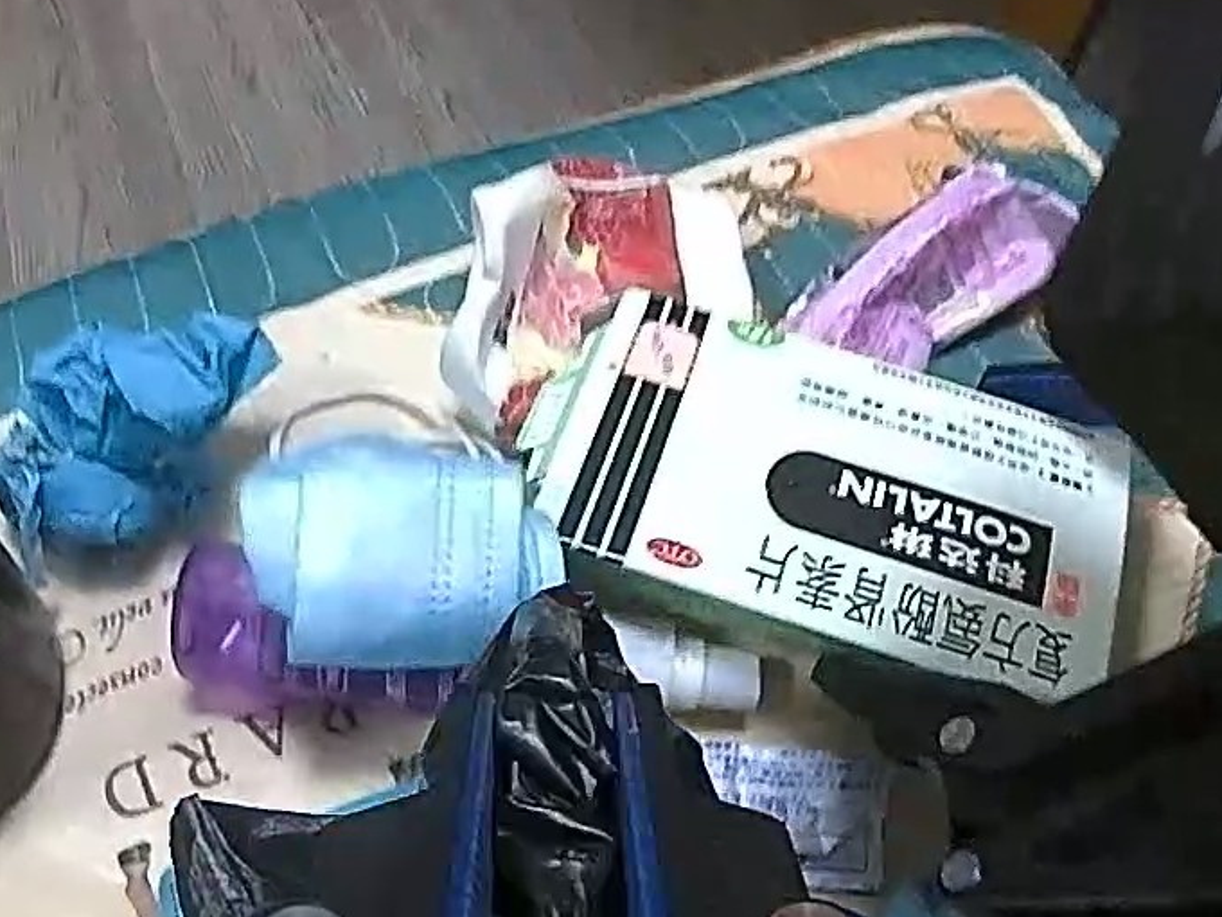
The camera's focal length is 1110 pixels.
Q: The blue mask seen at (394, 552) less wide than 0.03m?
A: No
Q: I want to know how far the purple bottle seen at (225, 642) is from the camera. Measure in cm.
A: 22.4cm
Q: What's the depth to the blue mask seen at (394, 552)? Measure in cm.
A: 19.6cm
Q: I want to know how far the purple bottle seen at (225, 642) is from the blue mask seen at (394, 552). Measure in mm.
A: 54mm
